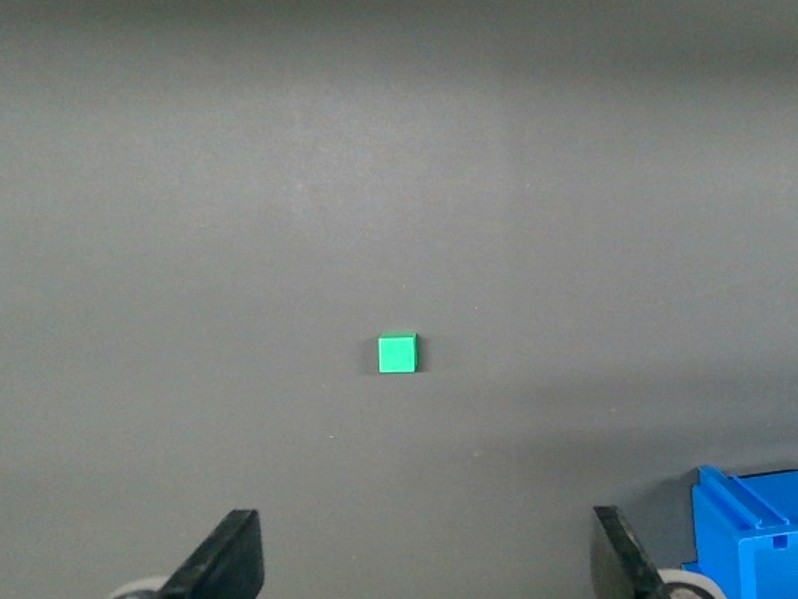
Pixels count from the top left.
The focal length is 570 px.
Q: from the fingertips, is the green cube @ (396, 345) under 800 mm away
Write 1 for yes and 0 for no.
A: 1
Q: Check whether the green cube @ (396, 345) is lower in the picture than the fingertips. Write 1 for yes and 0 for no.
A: 0
